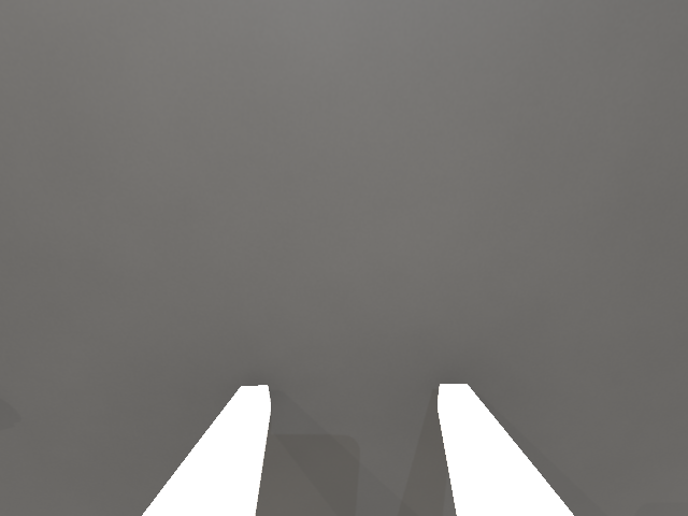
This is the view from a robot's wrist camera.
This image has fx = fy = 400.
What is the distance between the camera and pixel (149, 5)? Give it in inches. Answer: ~2.9 in
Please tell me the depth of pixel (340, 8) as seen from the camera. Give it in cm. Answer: ~7.5 cm
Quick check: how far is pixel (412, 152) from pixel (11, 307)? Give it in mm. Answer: ~104 mm
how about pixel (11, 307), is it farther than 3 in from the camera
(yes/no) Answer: yes
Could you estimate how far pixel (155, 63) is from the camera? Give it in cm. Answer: ~7.8 cm
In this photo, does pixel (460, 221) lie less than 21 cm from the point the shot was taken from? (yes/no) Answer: yes
